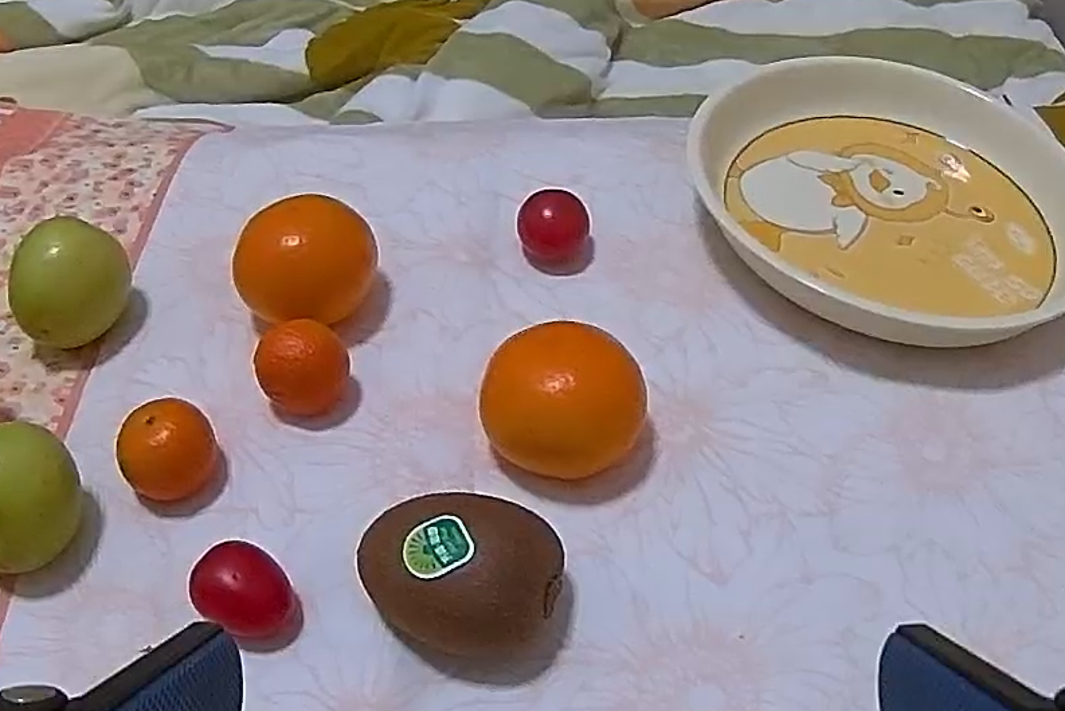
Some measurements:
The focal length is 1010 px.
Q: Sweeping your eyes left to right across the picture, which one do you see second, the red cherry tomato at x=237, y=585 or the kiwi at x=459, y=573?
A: the kiwi
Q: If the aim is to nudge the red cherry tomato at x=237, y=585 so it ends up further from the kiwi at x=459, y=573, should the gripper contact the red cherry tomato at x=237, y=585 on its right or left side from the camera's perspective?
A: right
